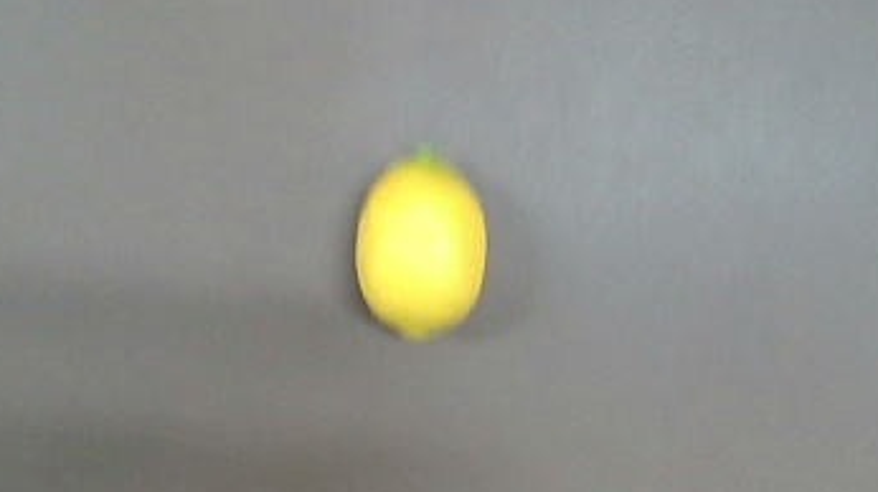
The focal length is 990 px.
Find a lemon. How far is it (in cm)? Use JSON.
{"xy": [422, 224], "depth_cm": 45.6}
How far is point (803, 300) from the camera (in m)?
0.51
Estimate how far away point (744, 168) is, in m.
0.50
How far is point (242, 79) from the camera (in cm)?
48.5
